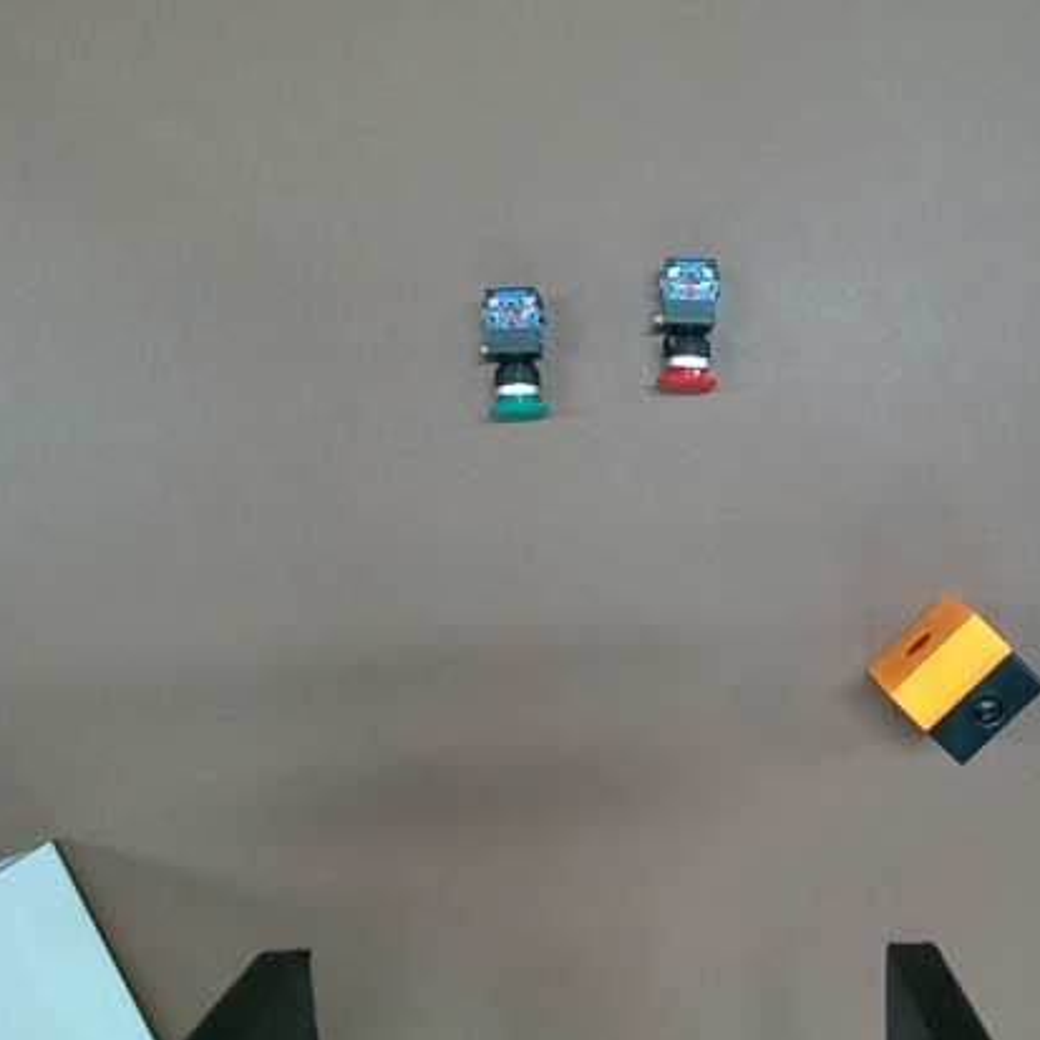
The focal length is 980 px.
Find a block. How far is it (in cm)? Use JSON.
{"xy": [953, 673], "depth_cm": 58.4}
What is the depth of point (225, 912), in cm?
69.8
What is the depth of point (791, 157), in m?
0.611
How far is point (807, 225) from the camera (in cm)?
61.7
